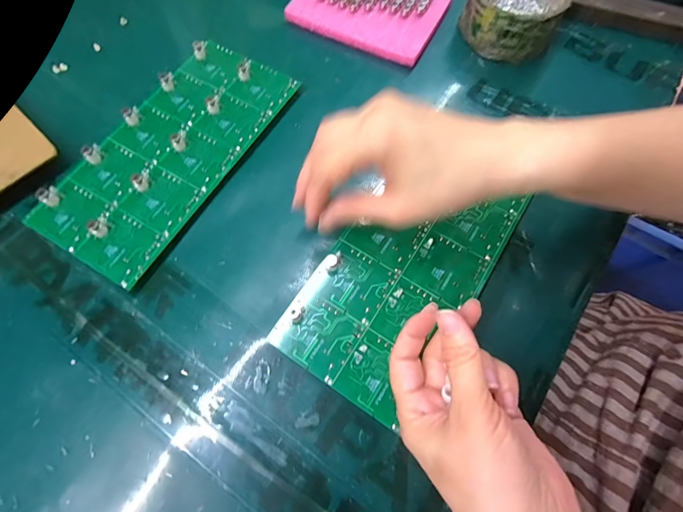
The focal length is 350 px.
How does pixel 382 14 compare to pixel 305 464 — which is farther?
pixel 382 14

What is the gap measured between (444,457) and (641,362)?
219 mm

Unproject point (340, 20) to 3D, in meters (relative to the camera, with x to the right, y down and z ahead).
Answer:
(-0.001, -0.233, 0.347)

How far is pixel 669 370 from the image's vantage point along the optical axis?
0.814 ft

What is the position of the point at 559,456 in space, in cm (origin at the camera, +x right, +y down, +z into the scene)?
(16.5, 15.2, 26.6)

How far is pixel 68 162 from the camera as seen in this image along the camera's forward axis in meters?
0.298

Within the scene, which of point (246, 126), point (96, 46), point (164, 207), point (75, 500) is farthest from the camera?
point (96, 46)

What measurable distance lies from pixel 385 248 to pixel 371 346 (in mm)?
74

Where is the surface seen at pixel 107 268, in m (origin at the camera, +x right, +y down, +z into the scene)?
(-0.171, 0.009, 0.256)

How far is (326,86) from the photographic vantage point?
0.340m

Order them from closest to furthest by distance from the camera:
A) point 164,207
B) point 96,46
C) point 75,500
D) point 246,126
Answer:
point 75,500
point 164,207
point 246,126
point 96,46

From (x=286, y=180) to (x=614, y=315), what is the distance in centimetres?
36.8

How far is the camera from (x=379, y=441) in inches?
8.92

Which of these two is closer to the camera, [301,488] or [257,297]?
[301,488]

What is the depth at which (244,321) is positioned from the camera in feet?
0.831

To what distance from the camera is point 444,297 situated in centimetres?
25.3

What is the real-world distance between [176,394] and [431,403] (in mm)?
165

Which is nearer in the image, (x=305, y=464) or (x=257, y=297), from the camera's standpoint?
(x=305, y=464)

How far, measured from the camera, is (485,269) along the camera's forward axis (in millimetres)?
262

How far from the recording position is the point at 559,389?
1.007ft

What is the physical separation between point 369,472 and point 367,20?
39.2cm

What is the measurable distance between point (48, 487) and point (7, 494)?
2.4cm

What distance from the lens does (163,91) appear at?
0.317m
